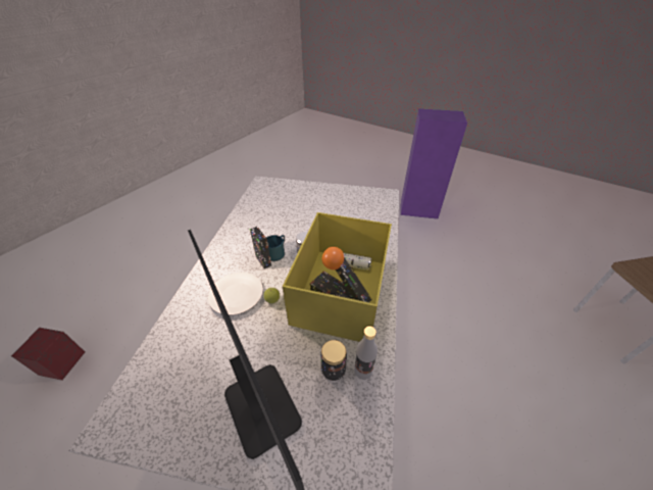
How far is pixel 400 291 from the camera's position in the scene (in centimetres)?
229.3

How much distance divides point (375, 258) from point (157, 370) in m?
0.898

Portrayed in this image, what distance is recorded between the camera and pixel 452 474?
1.481m

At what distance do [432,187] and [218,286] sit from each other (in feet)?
6.934

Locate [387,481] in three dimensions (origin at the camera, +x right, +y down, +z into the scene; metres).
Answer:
(0.154, 0.599, 0.784)

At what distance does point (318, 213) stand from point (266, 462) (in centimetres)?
83.3

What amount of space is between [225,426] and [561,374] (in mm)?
1951

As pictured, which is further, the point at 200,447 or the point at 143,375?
the point at 143,375

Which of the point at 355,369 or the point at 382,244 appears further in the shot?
the point at 382,244

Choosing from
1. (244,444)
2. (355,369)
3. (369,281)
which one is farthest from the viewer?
(369,281)

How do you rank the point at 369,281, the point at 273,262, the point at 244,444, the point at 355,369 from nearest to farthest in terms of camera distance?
1. the point at 244,444
2. the point at 355,369
3. the point at 369,281
4. the point at 273,262

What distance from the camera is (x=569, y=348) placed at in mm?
1953

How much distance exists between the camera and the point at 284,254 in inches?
53.90

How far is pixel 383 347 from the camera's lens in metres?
1.053

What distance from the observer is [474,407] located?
1.699 metres

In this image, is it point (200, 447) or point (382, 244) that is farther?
point (382, 244)

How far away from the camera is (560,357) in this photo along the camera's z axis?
1909 millimetres

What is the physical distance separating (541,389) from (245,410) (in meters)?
1.740

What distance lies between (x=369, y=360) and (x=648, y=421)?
1.863m

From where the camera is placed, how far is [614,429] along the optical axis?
161.9 centimetres

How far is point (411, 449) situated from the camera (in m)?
1.555

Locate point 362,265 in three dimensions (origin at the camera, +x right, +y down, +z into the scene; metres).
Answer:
(0.150, 0.087, 1.279)

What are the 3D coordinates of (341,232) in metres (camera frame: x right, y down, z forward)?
(0.061, -0.053, 1.282)
